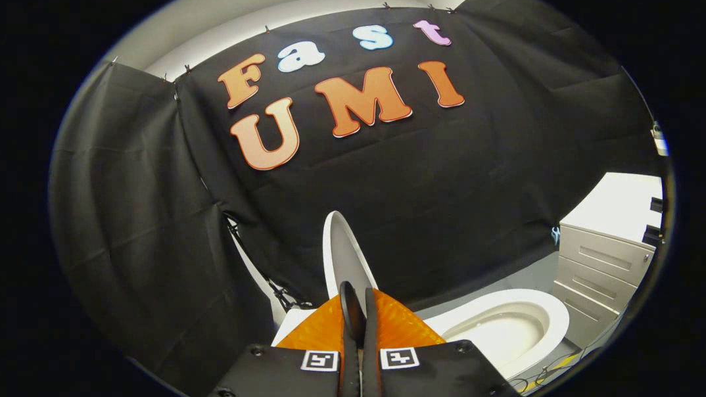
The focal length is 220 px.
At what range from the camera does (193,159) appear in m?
0.877

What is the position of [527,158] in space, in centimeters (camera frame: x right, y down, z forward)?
(98.9, -27.8, 91.1)

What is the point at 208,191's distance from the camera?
3.026 feet

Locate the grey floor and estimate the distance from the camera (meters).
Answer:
(511, 282), 0.971 meters

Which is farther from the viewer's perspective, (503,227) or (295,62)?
(503,227)

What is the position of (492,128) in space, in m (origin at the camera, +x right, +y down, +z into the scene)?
(0.721, -0.430, 0.902)

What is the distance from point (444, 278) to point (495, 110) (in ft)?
3.635

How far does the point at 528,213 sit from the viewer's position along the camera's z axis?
0.970 meters

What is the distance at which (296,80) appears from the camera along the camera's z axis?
2.805 feet

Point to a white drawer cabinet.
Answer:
(597, 269)

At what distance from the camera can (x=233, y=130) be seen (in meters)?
0.888

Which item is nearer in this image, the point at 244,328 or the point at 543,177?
the point at 244,328

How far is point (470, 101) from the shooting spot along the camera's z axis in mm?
885

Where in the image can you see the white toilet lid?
(344, 250)

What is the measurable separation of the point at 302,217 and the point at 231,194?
0.387m

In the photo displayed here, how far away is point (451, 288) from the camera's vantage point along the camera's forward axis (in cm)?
106.9

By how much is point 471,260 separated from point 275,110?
52.55 inches

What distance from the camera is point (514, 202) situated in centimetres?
96.1

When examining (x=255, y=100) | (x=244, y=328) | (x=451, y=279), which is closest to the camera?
(x=244, y=328)

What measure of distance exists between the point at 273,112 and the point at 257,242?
0.756m
